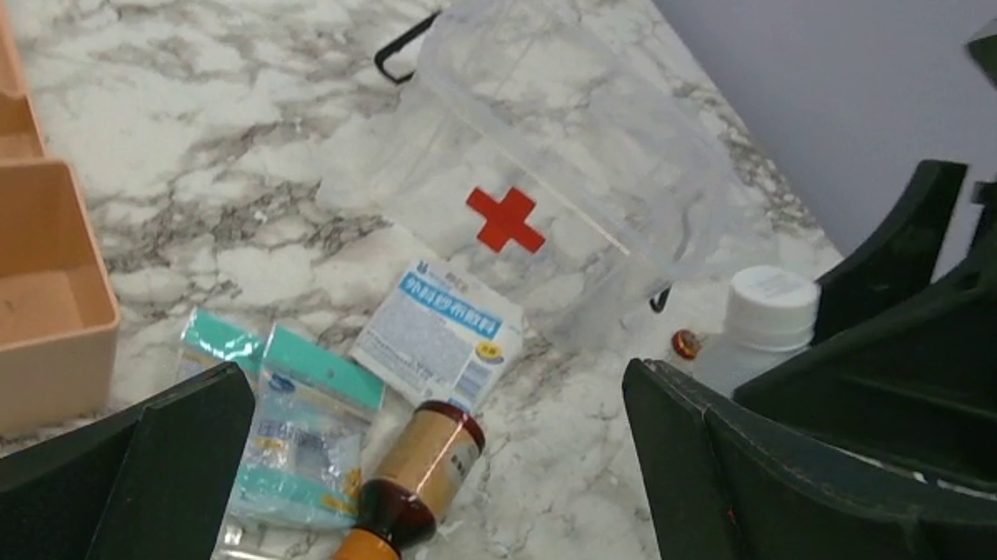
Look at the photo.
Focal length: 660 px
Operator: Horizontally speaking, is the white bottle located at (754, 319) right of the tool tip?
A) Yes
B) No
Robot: A) Yes
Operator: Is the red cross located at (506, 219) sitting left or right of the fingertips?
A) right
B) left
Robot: A) right
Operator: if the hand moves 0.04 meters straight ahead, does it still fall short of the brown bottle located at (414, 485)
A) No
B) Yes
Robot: B) Yes
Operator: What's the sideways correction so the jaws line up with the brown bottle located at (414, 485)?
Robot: left: 0.020 meters
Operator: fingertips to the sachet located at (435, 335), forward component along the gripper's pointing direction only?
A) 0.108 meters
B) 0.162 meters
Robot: B) 0.162 meters
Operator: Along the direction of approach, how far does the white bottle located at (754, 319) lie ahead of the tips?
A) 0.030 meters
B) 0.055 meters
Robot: B) 0.055 meters
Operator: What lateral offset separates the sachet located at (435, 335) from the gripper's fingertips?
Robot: left: 0.012 meters
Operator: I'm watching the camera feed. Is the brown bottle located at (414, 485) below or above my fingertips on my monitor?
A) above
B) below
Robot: B) below
